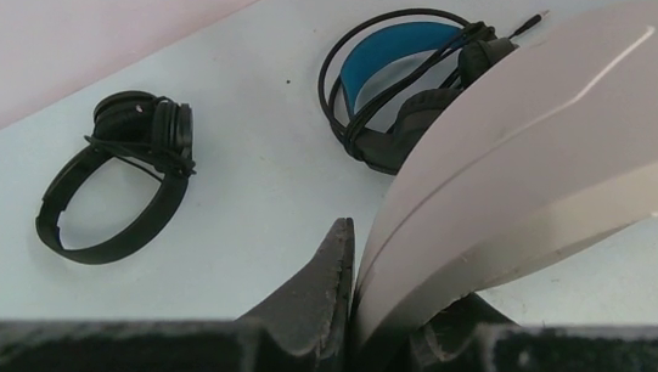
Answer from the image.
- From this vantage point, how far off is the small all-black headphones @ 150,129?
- About 51.4 centimeters.
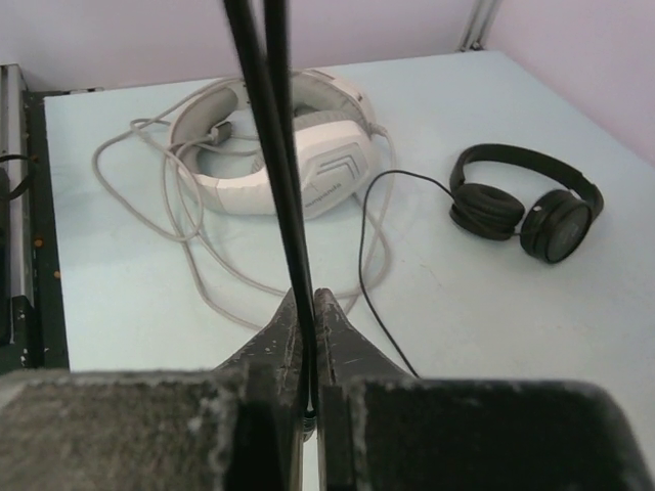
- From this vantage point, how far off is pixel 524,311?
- About 40.3 centimeters.
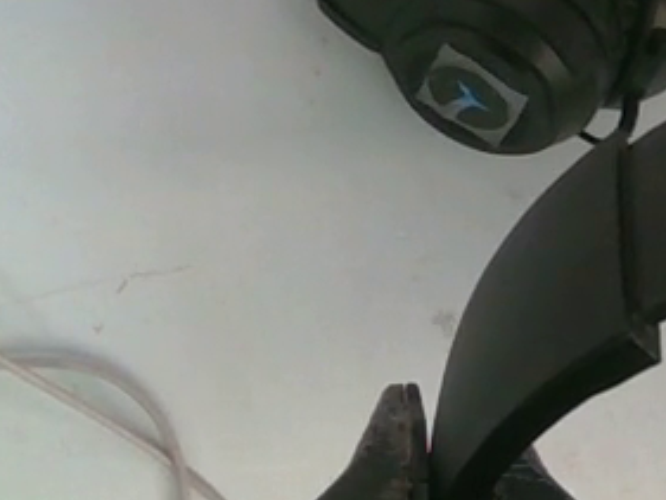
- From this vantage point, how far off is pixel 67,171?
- About 43.4 centimeters.
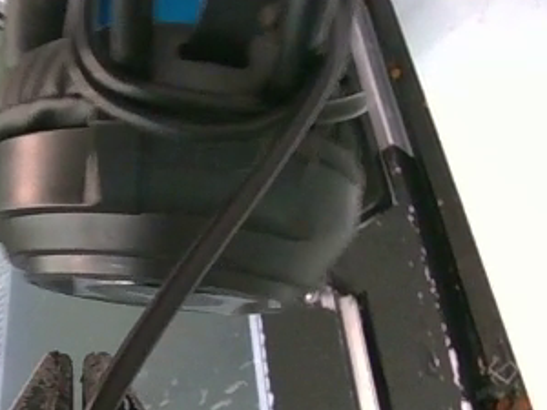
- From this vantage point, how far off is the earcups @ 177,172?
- About 15.1 centimeters.
